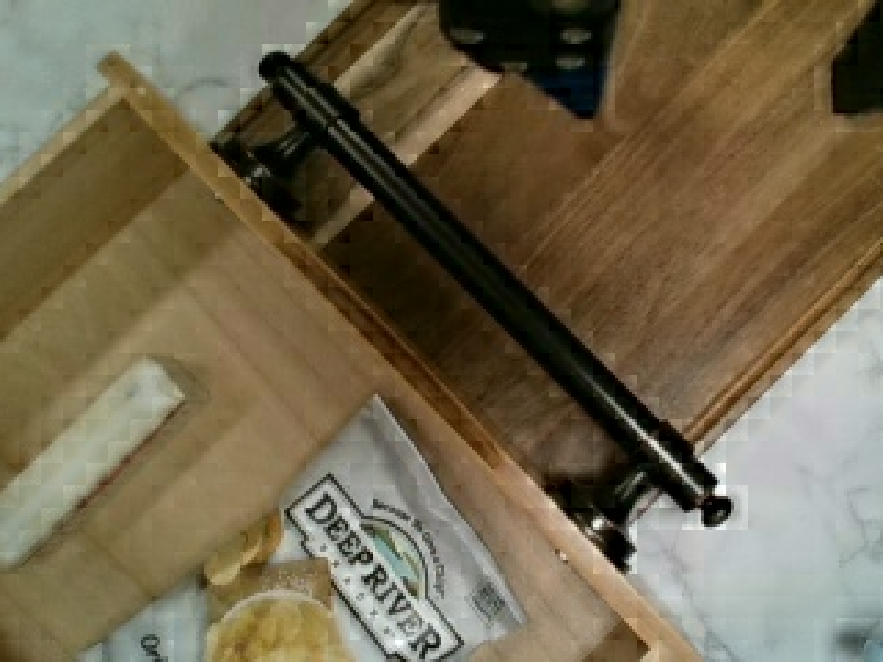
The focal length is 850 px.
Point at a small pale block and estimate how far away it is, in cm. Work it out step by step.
Pixel: (70, 456)
Endpoints: (55, 435), (102, 482)
Size in pixels = sqrt((102 - 55)^2 + (482 - 435)^2) = 66 px
Real size: about 3.1 cm
Depth = focal length * real size / size in pixels = 850 * 3.1 / 66 = 39.9 cm
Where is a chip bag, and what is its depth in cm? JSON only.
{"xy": [368, 566], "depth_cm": 39.5}
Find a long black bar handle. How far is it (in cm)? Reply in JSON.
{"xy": [492, 282], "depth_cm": 38.8}
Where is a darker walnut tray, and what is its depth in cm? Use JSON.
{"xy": [724, 235], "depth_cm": 46.0}
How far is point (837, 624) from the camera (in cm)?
44.3
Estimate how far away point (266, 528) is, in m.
0.404
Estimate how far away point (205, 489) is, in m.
0.433
